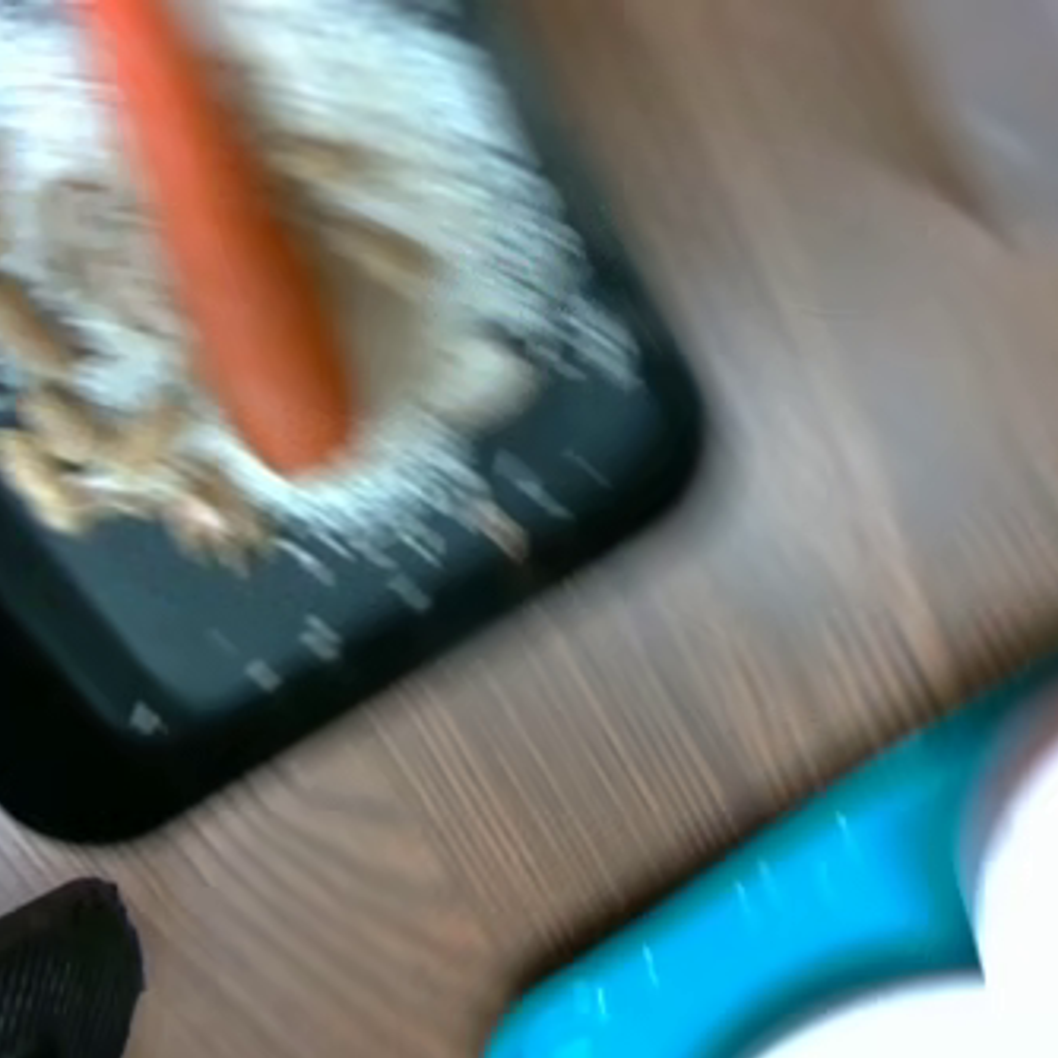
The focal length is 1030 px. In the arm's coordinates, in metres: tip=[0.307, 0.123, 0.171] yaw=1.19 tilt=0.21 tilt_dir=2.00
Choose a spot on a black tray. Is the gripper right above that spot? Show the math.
Black tray: at (112, 669)
Spot straight below the gripper: (524, 496)
Error right in the image ≈ -0.106 m
Error up in the image ≈ -0.044 m
Image right, in the arm's axes = (cos(yaw), sin(yaw)) = (cos(1.19), sin(1.19)) = (0.372, 0.928)
Image up, in the arm's axes = (-sin(yaw), cos(yaw)) = (-0.928, 0.372)
Move = error right * image right + error up * image up = -0.106 * (0.372, 0.928) + (-0.044) * (-0.928, 0.372) = (0.001, -0.115) m
Target = tip + move = (0.307, 0.123) + (0.001, -0.115) = (0.308, 0.008) m
Distance to move = sqrt(0.001^2 + (-0.115)^2) = 0.115 m
Lined up (within 0.02 m)? 0.115 >= 0.02, so no
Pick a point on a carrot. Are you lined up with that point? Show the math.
Carrot: at (248, 289)
Spot straight below the gripper: (524, 496)
Error right in the image ≈ -0.055 m
Error up in the image ≈ 0.052 m
Image right, in the arm's axes = (cos(yaw), sin(yaw)) = (cos(1.19), sin(1.19)) = (0.372, 0.928)
Image up, in the arm's axes = (-sin(yaw), cos(yaw)) = (-0.928, 0.372)
Move = error right * image right + error up * image up = -0.055 * (0.372, 0.928) + 0.052 * (-0.928, 0.372) = (-0.069, -0.032) m
Target = tip + move = (0.307, 0.123) + (-0.069, -0.032) = (0.238, 0.091) m
Distance to move = sqrt((-0.069)^2 + (-0.032)^2) = 0.076 m
Lined up (within 0.02 m)? 0.076 >= 0.02, so no
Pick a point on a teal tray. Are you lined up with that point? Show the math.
Teal tray: at (825, 917)
Spot straight below the gripper: (524, 496)
Error right in the image ≈ 0.090 m
Error up in the image ≈ -0.135 m
Image right, in the arm's axes = (cos(yaw), sin(yaw)) = (cos(1.19), sin(1.19)) = (0.372, 0.928)
Image up, in the arm's axes = (-sin(yaw), cos(yaw)) = (-0.928, 0.372)
Move = error right * image right + error up * image up = 0.090 * (0.372, 0.928) + (-0.135) * (-0.928, 0.372) = (0.159, 0.033) m
Target = tip + move = (0.307, 0.123) + (0.159, 0.033) = (0.466, 0.156) m
Distance to move = sqrt(0.159^2 + 0.033^2) = 0.162 m
Lined up (within 0.02 m)? 0.162 >= 0.02, so no
